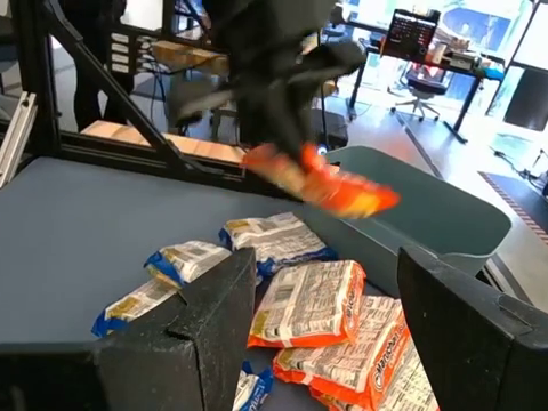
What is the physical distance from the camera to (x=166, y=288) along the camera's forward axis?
0.389m

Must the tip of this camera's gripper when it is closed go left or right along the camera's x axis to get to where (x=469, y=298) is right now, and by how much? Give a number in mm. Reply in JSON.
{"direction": "right", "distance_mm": 20}

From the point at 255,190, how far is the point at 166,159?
0.163 m

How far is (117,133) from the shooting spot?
0.768 m

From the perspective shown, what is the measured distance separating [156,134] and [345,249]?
0.376 meters

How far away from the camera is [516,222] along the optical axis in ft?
8.843

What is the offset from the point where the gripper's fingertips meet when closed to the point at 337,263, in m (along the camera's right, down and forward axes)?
(0.057, 0.050, 0.328)

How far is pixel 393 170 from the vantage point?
0.616 m

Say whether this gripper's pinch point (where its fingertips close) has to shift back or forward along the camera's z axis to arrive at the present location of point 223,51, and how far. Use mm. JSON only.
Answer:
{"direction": "forward", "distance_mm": 204}

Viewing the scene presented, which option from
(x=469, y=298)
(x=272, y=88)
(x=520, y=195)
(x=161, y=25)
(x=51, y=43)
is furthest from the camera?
(x=520, y=195)

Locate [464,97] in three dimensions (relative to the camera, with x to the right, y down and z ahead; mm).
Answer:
(2252, -1278, 4220)

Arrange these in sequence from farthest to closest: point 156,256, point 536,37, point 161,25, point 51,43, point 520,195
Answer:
point 536,37, point 520,195, point 161,25, point 51,43, point 156,256

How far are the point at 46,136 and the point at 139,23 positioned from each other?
1226 millimetres

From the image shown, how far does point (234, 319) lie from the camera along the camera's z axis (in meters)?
0.082

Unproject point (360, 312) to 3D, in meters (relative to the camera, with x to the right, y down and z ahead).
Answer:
(0.092, 0.113, 0.388)

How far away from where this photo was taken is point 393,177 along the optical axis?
0.618 metres

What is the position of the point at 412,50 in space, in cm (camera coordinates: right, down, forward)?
(131.5, -146.6, 340.6)

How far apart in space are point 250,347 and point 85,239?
260 millimetres

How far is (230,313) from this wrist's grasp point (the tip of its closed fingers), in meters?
0.041

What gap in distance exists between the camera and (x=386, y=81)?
169.63 inches

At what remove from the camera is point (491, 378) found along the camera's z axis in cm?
6.2

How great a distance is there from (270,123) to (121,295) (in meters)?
0.260

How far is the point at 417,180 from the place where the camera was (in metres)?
0.590

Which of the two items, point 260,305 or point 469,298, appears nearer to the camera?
point 469,298

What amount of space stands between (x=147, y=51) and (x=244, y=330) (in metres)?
1.752

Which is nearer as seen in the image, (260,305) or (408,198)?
(260,305)
